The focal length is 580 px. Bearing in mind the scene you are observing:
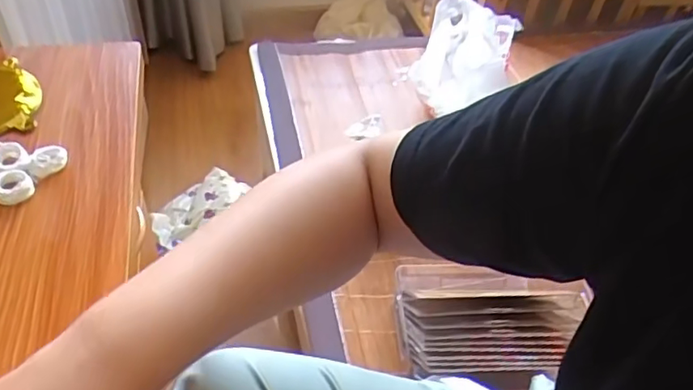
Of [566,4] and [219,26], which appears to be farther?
[219,26]

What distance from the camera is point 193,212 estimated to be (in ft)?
4.622

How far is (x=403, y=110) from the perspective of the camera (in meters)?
1.105

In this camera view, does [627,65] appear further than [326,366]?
No

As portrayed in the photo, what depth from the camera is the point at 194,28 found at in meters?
1.989

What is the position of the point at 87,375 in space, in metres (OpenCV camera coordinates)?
(-0.119, 0.084, 0.268)

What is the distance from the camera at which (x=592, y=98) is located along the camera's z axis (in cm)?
27.9

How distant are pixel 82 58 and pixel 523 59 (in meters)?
1.006

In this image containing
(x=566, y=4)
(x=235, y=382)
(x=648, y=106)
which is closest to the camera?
(x=648, y=106)

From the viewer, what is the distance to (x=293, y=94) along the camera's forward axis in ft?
3.644

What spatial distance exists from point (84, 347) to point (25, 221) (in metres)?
0.206

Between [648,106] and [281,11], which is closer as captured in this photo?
[648,106]

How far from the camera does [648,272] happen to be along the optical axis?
0.862 feet

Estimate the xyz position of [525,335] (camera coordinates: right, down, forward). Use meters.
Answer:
(0.204, 0.160, 0.661)

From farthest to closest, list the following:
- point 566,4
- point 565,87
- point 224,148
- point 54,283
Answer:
point 224,148, point 566,4, point 54,283, point 565,87

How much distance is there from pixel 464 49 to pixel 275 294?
676mm

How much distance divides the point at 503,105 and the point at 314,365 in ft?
1.047

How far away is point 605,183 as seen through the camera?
10.64 inches

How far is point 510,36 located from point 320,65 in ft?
1.273

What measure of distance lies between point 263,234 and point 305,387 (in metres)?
0.194

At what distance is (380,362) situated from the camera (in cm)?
79.1

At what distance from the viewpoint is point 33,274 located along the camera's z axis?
15.92 inches

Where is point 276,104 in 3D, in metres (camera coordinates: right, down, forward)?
(-0.130, -0.167, 1.075)
